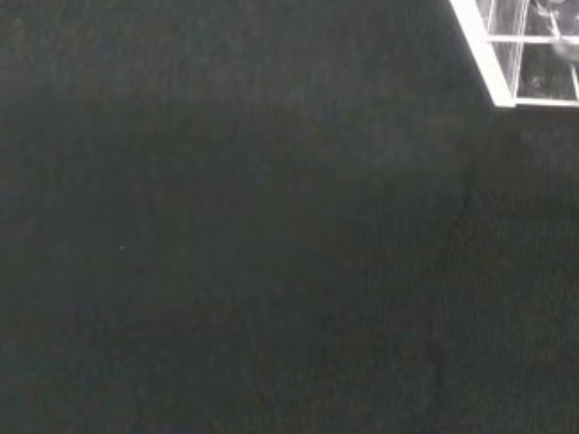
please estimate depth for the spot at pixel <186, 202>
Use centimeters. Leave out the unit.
26.5
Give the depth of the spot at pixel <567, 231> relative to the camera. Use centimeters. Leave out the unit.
23.2
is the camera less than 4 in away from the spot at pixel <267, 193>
No.
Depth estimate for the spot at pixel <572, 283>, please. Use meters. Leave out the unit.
0.228
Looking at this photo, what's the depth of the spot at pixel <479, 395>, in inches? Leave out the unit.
8.9
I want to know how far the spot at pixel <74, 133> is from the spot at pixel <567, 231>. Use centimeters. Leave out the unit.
12.7
